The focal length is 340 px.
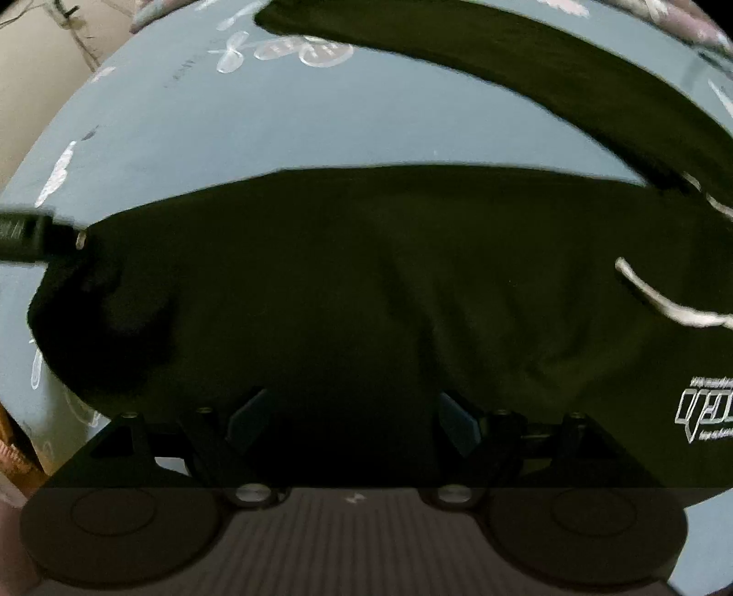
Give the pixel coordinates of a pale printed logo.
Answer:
[706, 417]

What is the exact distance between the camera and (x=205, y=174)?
0.254 m

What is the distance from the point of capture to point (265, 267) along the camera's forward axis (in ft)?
0.694

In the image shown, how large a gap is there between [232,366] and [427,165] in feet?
0.610

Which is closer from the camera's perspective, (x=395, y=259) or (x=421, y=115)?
(x=395, y=259)

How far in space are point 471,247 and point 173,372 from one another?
0.675 ft

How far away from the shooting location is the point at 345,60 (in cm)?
28.8

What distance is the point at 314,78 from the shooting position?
0.926 feet

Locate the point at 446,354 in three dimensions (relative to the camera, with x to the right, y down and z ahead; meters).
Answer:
(0.047, 0.021, 0.180)

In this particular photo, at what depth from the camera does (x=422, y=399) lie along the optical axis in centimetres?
17.5

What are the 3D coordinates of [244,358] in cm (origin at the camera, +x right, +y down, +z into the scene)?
(-6.8, 2.5, 19.5)

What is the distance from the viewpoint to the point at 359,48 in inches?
11.63

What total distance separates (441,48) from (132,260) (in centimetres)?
36.7

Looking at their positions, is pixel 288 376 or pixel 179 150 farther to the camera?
pixel 179 150

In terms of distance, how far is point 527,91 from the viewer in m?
0.241

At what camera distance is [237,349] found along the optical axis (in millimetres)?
198

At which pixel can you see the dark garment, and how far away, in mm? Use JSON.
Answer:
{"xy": [367, 284], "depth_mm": 198}

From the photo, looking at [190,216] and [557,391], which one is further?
[190,216]

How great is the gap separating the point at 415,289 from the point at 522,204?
9.8 centimetres
